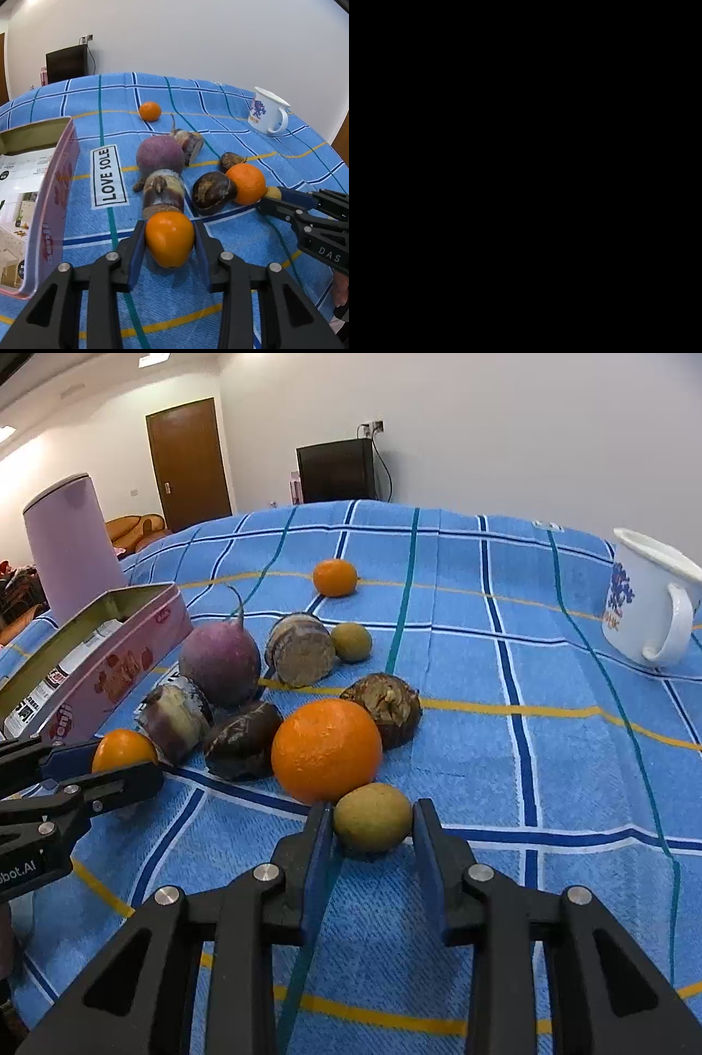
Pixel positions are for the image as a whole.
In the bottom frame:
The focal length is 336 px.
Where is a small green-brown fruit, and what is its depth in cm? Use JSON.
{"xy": [373, 816], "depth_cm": 11.0}
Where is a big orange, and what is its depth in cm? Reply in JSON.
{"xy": [326, 750], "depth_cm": 12.2}
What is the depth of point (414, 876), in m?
0.118
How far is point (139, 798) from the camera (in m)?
0.125
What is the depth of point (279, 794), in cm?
15.1
